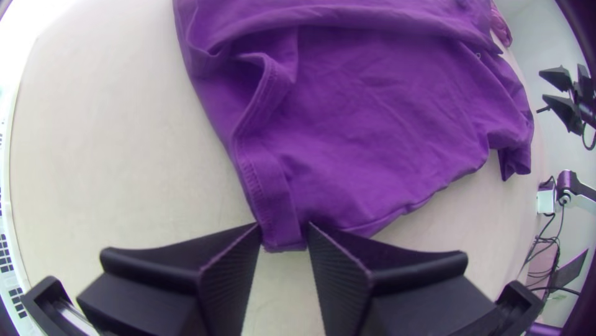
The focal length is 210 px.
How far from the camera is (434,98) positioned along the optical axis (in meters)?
0.16

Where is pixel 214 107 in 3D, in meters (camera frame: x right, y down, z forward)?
(-0.045, -0.043, 0.131)

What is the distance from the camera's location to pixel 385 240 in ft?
0.48

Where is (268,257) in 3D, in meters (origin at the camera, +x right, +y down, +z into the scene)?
(-0.010, 0.057, 0.134)

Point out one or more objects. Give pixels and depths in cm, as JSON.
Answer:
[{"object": "shirt", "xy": [373, 118], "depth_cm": 14.9}]

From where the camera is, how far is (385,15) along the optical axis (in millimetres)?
145

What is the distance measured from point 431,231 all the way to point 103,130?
0.29m

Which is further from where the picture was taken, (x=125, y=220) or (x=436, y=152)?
(x=436, y=152)

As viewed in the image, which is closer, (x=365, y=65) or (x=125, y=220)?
(x=125, y=220)

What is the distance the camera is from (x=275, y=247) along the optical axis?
112 mm

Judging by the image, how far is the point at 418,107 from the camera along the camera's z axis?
15.6 centimetres

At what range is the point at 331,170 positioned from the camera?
0.13 meters

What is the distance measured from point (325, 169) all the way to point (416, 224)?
3.99 inches

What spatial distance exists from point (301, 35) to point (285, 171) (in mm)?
113

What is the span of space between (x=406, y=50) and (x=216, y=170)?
0.21m

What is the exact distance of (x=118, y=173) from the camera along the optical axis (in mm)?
125

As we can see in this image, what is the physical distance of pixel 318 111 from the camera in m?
0.14
